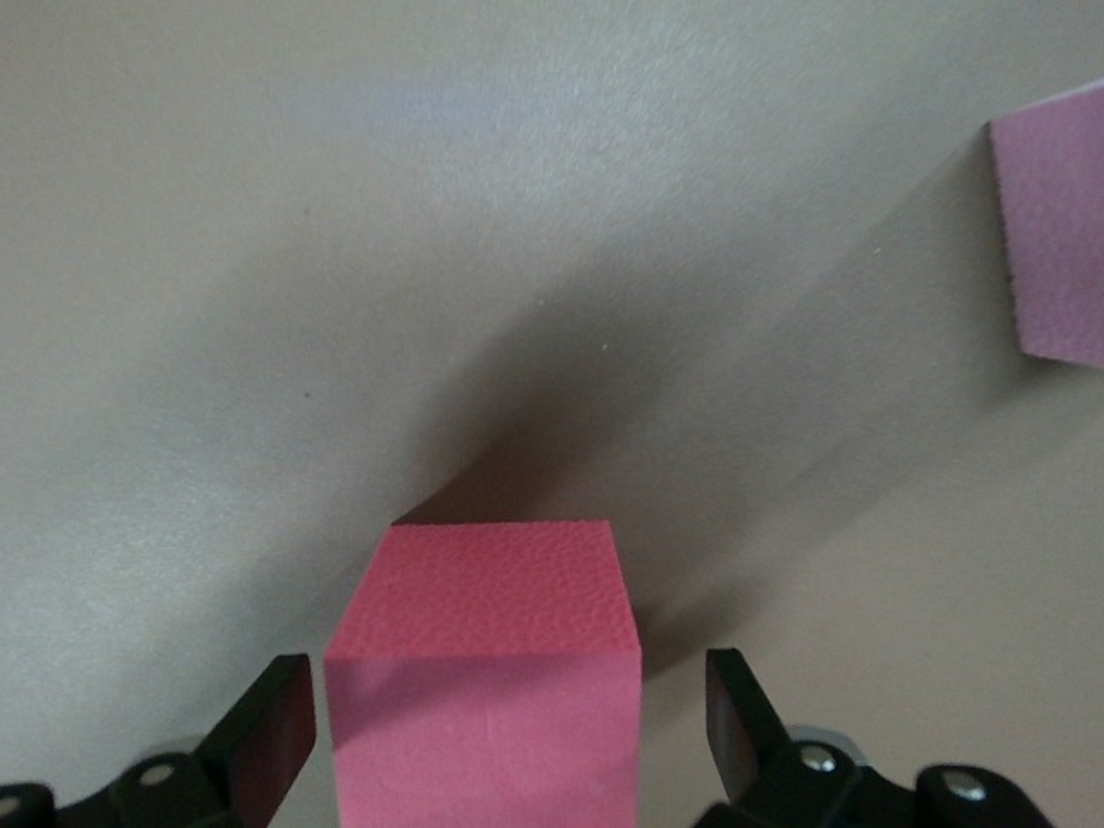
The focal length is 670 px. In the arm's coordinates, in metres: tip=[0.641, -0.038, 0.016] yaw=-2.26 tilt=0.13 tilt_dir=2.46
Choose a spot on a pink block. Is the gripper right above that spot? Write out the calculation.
Pink block: at (485, 651)
Where the gripper would land: (512, 659)
Gap right in the image ≈ -0.002 m
Gap up in the image ≈ 0.029 m
Image right, in the arm's axes = (cos(yaw), sin(yaw)) = (cos(-2.26), sin(-2.26)) = (-0.636, -0.772)
Image up, in the arm's axes = (-sin(yaw), cos(yaw)) = (0.772, -0.636)
Move = gap right · image right + gap up · image up = -0.002 · (-0.636, -0.772) + 0.029 · (0.772, -0.636) = (0.024, -0.017) m
Target = tip + move = (0.641, -0.038) + (0.024, -0.017) = (0.665, -0.055) m
Distance to move = √(0.024² + (-0.017)²) = 0.029 m
Lined up (within 0.02 m)? 0.029 ≥ 0.02, so no
